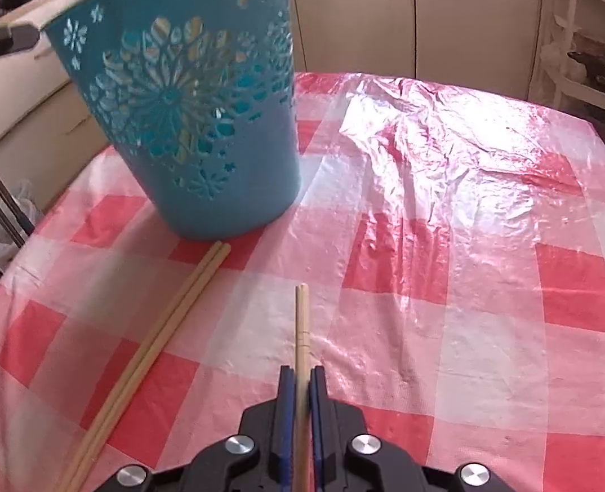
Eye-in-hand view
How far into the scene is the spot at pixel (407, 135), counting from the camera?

About 26 cm.

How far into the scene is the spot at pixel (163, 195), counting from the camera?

About 18 cm.

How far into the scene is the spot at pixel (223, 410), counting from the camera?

About 14 cm.

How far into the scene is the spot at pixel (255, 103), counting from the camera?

About 15 cm.

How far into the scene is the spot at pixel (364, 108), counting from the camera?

About 30 cm.

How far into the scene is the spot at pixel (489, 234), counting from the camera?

About 18 cm.

